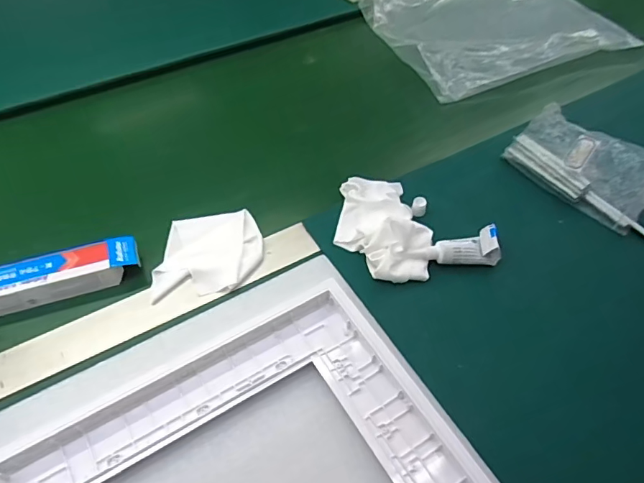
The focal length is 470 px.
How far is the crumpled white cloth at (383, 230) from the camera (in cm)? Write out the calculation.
Edge pixels: (383, 181), (383, 281)
True size ≈ 11.2 cm
Size in pixels = 281 - 181 = 100 px
Distance = focal length × true size / size in pixels = 470 × 11.2 / 100 = 52.6 cm
